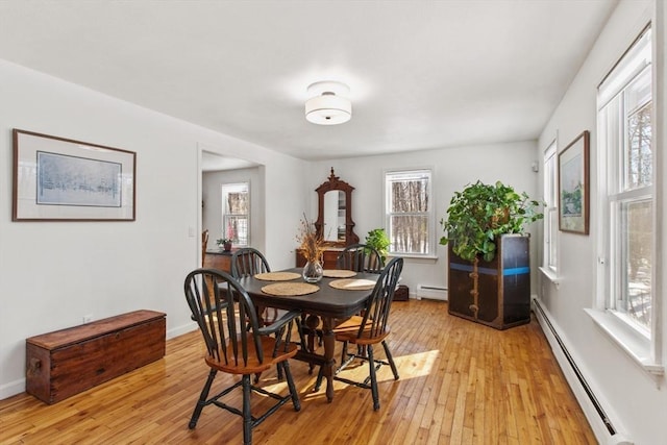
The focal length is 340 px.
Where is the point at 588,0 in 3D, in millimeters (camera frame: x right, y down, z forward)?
(1286, -1120, 1708)

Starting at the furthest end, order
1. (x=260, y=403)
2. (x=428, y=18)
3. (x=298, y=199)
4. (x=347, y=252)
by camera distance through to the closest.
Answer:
(x=298, y=199)
(x=347, y=252)
(x=260, y=403)
(x=428, y=18)

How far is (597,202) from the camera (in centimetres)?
206

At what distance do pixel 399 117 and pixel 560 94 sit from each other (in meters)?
1.41

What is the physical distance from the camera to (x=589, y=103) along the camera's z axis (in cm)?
225

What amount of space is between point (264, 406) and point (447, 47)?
8.56 ft

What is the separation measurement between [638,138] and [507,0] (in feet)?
3.15

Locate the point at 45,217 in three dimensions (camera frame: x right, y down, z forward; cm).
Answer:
(-218, -4, 256)

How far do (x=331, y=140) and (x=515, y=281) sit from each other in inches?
112

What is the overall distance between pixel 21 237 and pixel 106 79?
1.32 m

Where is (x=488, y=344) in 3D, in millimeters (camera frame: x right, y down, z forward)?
(1515, 1194, 3314)

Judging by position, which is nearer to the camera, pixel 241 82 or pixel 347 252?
pixel 241 82

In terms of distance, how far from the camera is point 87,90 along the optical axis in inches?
111

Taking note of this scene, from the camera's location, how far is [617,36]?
175cm

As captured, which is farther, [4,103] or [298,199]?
[298,199]

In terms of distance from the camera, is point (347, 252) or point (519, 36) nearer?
point (519, 36)

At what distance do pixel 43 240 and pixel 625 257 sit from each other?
3865 millimetres

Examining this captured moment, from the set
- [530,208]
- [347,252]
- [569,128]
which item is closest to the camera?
[569,128]

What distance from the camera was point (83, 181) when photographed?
2801mm

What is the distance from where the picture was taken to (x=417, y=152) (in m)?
5.32

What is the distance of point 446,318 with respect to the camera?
420 cm

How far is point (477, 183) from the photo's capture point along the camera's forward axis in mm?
4297

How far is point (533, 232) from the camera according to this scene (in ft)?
15.1
